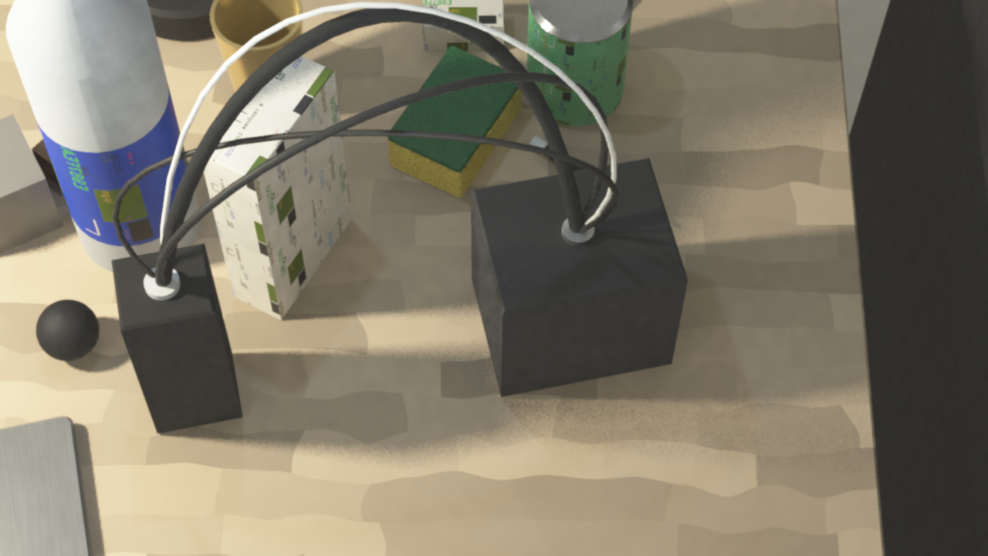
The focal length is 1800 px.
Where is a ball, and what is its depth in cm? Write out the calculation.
Position in the image: (67, 330)
Edges: (36, 330), (99, 330)
Size in the image = 99 - 36 = 63 px
Physical size ≈ 4.2 cm
Depth = focal length × physical size / size in the image = 1800 × 4.2 / 63 = 120.0 cm
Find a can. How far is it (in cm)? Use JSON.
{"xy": [580, 53], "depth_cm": 127.7}
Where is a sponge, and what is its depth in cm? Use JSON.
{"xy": [455, 116], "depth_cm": 131.4}
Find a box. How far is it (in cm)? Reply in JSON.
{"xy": [287, 198], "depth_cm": 118.3}
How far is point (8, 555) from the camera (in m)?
1.169
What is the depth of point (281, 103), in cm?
114.7
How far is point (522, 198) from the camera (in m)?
1.183
